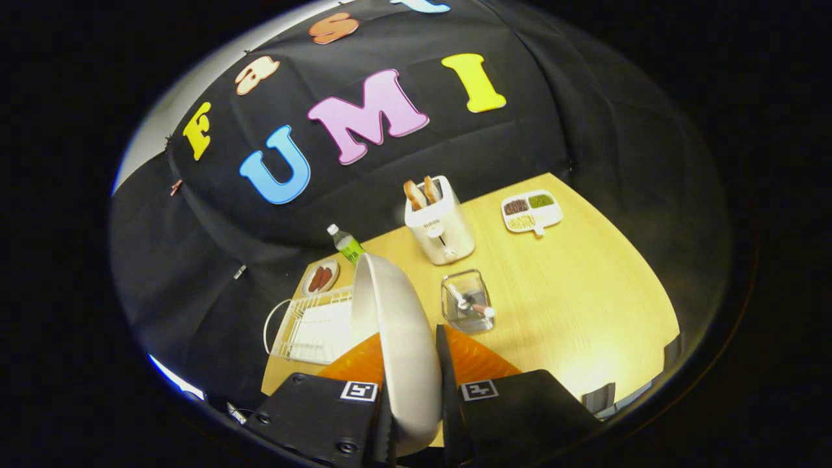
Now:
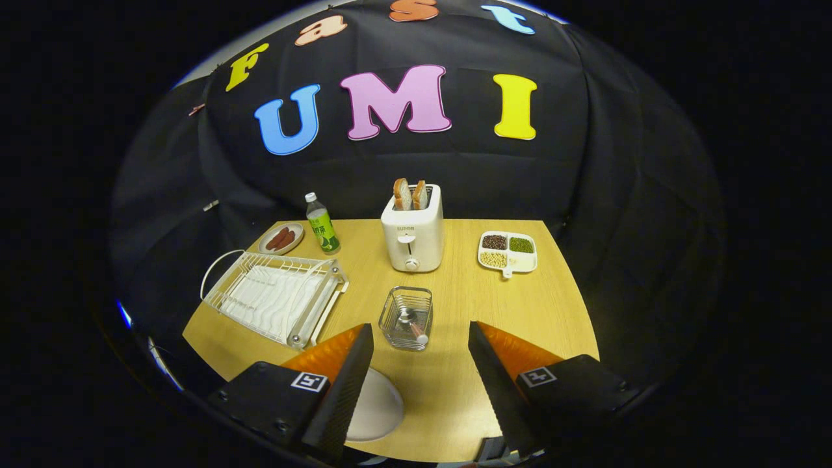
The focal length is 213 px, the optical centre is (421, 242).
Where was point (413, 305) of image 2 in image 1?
[466, 289]
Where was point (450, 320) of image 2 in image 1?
[505, 290]
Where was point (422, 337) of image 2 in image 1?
[489, 312]
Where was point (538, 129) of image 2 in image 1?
[505, 93]
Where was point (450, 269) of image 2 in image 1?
[486, 245]
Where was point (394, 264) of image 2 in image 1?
[434, 260]
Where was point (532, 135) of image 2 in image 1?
[502, 101]
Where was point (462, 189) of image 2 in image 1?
[465, 171]
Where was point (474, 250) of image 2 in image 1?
[500, 221]
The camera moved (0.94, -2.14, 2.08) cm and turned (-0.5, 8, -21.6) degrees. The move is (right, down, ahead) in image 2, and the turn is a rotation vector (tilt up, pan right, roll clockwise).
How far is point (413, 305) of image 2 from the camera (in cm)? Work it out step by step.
In image 1: (466, 289)
Lens distortion: too large to triangulate
Depth: about 37.6 cm
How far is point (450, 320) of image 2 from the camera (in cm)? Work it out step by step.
In image 1: (505, 290)
Lens distortion: too large to triangulate
Depth: about 37.1 cm
